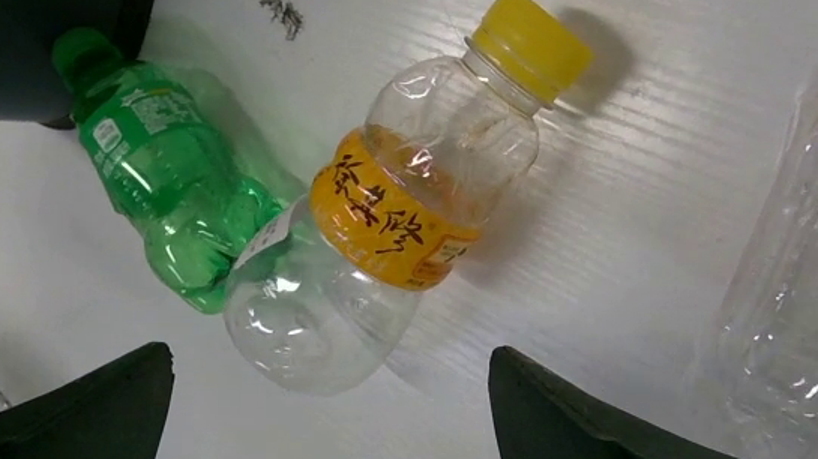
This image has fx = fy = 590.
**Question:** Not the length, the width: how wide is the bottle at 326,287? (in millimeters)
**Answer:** Approximately 51 mm.

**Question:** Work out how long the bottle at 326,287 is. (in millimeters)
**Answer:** Approximately 143 mm.

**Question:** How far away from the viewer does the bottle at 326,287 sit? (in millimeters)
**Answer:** Approximately 197 mm.

